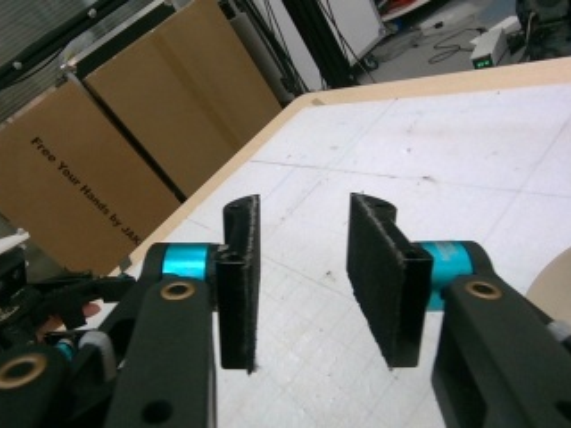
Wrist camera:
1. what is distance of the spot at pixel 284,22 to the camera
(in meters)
1.48
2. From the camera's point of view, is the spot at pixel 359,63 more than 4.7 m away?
no
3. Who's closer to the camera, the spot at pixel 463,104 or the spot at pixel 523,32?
spot at pixel 463,104
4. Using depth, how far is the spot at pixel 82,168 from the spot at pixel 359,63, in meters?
1.66
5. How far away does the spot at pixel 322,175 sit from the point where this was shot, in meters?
0.44
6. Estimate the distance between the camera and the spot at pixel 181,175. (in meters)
2.00
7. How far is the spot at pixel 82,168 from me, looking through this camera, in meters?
1.77
